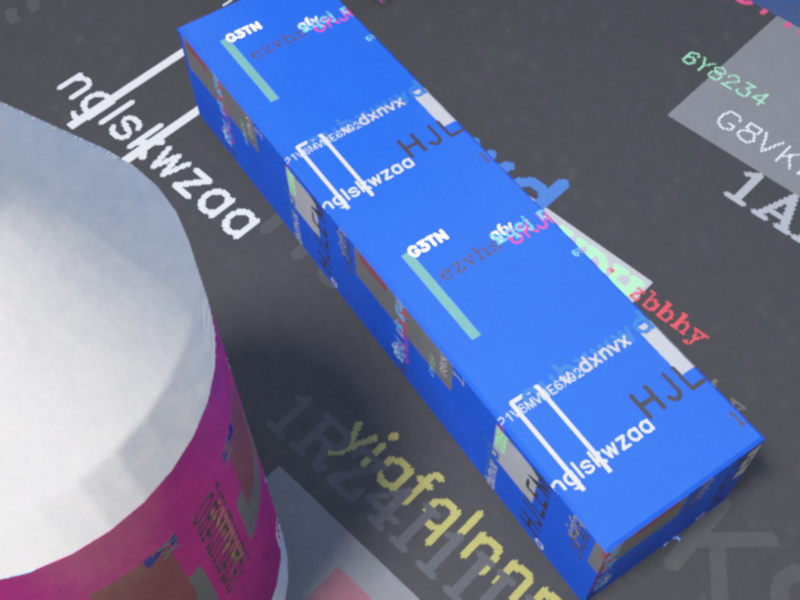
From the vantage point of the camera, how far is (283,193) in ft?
0.90

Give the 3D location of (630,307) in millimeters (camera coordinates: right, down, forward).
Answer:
(53, 2, 231)

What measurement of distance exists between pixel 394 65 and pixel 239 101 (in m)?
0.04

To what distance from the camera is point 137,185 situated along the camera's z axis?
140 millimetres

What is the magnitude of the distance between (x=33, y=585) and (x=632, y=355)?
0.447ft

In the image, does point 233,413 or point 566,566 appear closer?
point 233,413

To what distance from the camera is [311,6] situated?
0.29 metres

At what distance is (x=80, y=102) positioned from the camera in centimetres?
31.9

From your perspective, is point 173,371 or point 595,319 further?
point 595,319

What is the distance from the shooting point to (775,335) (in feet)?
0.88

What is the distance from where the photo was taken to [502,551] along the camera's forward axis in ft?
0.78

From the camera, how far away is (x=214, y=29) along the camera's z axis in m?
0.28

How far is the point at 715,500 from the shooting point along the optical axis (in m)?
0.23

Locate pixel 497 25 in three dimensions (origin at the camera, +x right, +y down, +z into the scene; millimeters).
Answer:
(32, -91, 335)

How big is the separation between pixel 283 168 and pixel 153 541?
13.4 centimetres

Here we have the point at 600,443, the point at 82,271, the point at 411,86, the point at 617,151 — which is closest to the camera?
the point at 82,271

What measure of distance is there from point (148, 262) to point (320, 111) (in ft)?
0.47
